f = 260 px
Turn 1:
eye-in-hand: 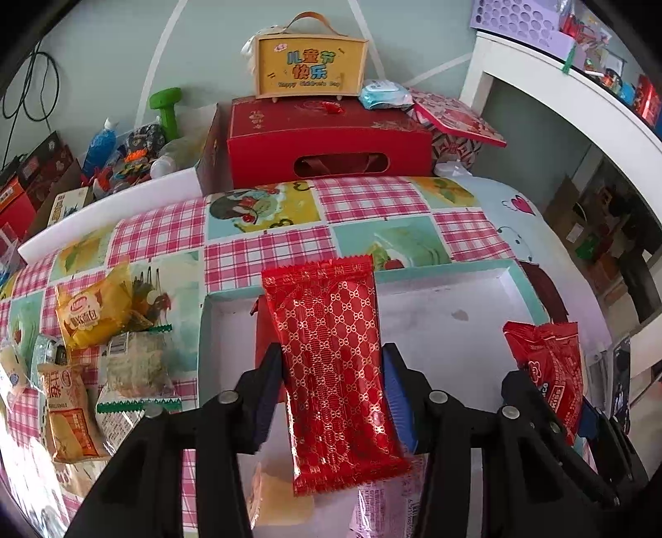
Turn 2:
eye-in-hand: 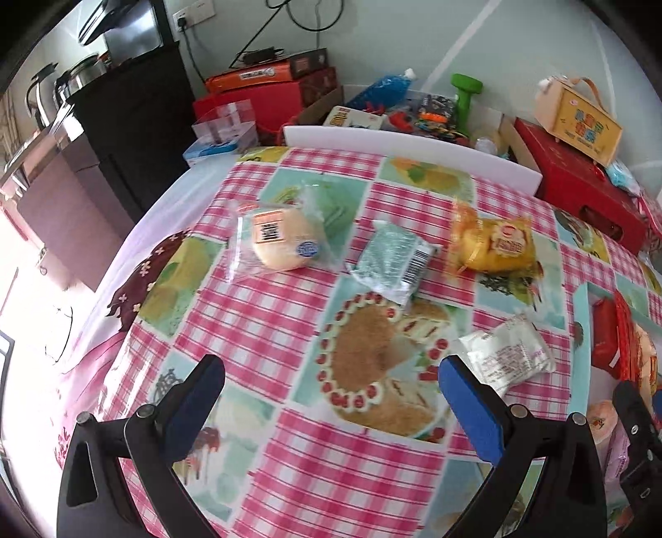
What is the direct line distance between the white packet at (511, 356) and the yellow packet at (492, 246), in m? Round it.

0.09 m

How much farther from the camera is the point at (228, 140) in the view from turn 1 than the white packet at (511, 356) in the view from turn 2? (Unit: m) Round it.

0.13 m

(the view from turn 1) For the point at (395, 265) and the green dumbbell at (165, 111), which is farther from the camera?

the green dumbbell at (165, 111)

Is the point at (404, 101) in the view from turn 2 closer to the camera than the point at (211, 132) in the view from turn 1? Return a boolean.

false

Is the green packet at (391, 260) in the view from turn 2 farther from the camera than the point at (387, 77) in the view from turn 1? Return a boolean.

false

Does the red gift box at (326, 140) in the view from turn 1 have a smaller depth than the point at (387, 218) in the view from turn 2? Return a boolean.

false

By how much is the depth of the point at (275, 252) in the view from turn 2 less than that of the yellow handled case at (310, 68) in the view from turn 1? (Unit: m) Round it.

0.13 m

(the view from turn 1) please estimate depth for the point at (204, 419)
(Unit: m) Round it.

0.06 m

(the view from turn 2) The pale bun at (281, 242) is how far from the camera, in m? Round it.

0.21 m

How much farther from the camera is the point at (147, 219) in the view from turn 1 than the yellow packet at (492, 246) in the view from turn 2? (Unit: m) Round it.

0.05 m

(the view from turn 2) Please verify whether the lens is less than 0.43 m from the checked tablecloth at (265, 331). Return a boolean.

true

